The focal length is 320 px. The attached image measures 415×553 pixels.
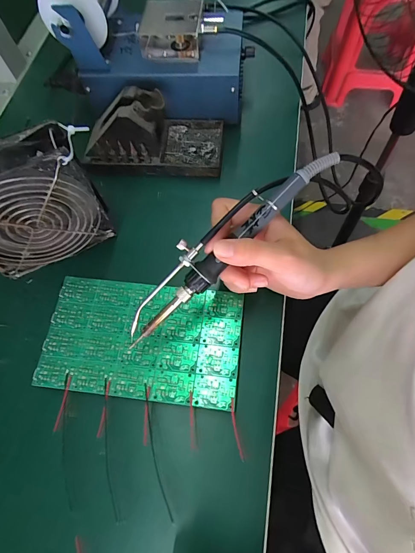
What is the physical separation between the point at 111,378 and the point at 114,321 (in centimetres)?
5.0

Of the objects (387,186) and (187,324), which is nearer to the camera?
(187,324)

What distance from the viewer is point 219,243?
0.766ft

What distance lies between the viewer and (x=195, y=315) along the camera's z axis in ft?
0.96

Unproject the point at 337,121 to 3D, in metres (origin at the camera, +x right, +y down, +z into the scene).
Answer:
(0.601, -0.716, 1.482)

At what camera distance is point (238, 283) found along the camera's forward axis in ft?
0.85

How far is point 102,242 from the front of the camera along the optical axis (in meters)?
0.34

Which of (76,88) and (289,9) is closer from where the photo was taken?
(76,88)

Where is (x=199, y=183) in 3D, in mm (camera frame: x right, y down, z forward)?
(-10, -109, 378)

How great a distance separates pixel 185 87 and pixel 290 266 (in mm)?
251

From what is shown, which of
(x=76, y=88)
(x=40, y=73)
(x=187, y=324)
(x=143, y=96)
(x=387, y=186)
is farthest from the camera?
(x=387, y=186)

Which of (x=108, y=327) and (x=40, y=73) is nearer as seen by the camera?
(x=108, y=327)

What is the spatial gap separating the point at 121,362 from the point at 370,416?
0.21 m

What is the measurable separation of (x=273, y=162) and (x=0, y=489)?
17.69 inches

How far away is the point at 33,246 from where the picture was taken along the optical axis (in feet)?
1.01

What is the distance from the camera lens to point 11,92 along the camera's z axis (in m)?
0.47

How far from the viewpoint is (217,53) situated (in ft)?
1.18

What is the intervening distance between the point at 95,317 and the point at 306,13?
22.53 inches

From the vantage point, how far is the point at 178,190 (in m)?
0.37

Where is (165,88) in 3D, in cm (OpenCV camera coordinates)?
(-4.7, -21.2, 36.1)

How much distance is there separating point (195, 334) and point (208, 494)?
134 millimetres

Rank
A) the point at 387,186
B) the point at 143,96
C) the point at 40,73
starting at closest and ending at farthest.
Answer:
1. the point at 143,96
2. the point at 40,73
3. the point at 387,186

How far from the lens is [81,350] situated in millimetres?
288
